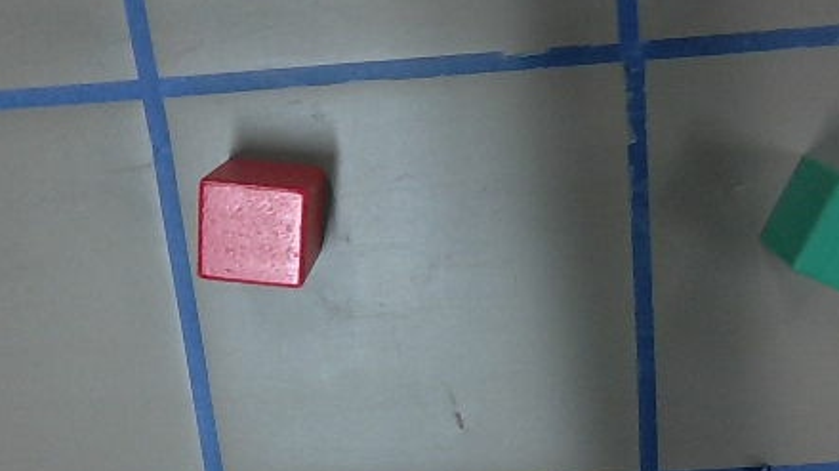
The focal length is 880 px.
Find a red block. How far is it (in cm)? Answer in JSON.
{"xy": [262, 210], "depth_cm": 40.0}
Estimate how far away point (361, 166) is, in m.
0.445
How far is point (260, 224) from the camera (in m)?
0.401
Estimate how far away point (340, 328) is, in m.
0.469
